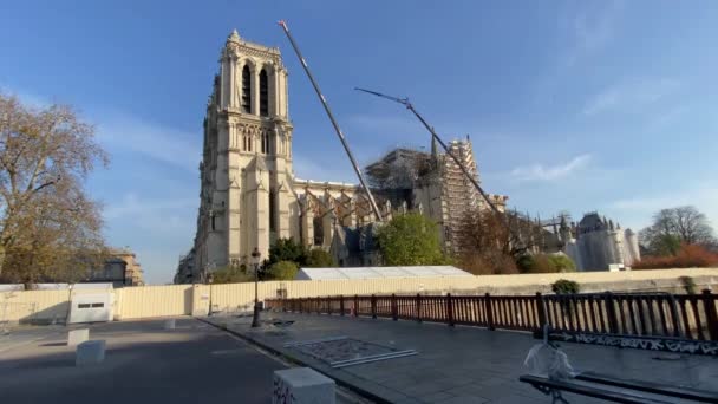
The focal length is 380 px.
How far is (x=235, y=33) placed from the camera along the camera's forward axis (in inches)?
2387

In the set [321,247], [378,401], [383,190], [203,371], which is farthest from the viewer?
[383,190]

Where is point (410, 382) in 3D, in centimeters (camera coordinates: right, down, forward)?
(72, 252, 527)

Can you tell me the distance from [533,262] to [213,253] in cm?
4147

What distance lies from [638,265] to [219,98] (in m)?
69.1

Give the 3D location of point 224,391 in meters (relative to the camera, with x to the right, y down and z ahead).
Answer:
(-1.98, 2.80, 5.56)

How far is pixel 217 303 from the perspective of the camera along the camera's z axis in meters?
26.9

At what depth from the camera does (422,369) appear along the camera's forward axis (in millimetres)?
6008

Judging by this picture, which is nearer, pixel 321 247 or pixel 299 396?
pixel 299 396

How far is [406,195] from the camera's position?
75812 mm

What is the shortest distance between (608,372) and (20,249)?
31810 mm

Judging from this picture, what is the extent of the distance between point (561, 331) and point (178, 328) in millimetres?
16400

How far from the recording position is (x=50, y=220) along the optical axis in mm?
24625

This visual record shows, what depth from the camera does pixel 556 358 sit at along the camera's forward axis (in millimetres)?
3699

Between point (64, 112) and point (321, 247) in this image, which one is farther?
point (321, 247)

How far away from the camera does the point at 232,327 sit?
15062 mm

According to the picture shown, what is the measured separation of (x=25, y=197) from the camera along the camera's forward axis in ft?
78.4

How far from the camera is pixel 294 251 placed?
44906mm

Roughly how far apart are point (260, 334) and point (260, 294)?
53.4 feet

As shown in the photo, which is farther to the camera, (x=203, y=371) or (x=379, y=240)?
(x=379, y=240)

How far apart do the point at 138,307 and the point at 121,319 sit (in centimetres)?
151

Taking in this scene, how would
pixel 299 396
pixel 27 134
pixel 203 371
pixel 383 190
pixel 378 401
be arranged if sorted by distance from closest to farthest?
1. pixel 299 396
2. pixel 378 401
3. pixel 203 371
4. pixel 27 134
5. pixel 383 190

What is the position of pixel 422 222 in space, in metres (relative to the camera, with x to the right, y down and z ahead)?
(7.77, 2.54, 46.28)
